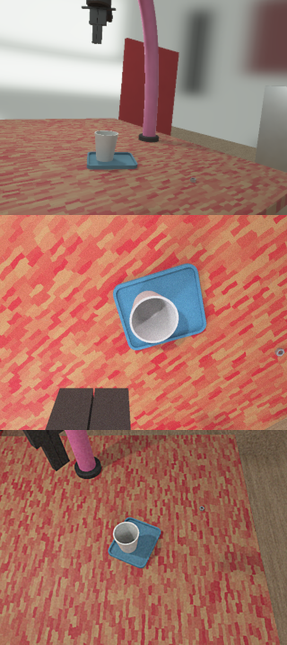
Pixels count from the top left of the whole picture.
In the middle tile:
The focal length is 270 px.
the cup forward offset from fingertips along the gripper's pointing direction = 33.1 cm
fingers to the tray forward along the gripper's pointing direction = 33.7 cm
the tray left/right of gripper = right
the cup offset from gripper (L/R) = 6.7 cm to the right
